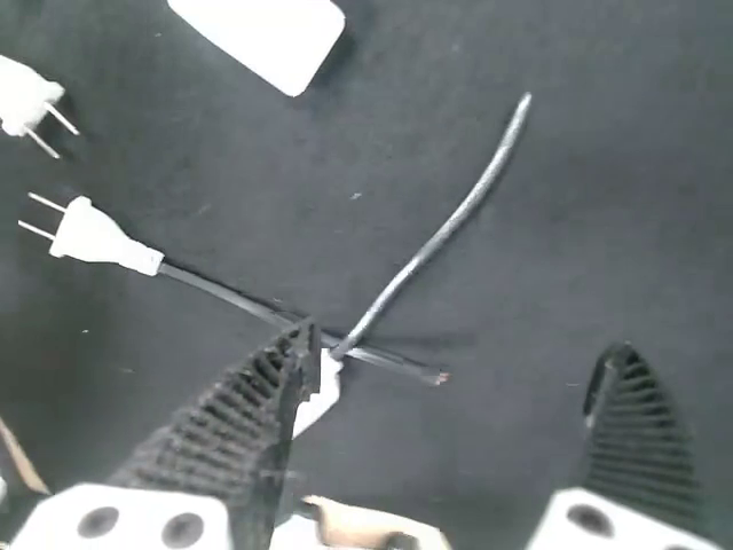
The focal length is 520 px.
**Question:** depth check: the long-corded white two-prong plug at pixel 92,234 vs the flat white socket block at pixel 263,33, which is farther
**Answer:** The long-corded white two-prong plug is the farther one.

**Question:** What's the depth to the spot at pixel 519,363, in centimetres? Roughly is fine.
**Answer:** Looks like 23 cm.

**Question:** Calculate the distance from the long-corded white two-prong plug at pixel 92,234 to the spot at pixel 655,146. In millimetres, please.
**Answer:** Estimated: 222 mm.

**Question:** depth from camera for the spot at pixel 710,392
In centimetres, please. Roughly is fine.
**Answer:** Somewhere near 23 cm.

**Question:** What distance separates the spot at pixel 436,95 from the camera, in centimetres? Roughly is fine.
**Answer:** 19 cm.

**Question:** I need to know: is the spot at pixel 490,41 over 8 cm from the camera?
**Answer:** Yes

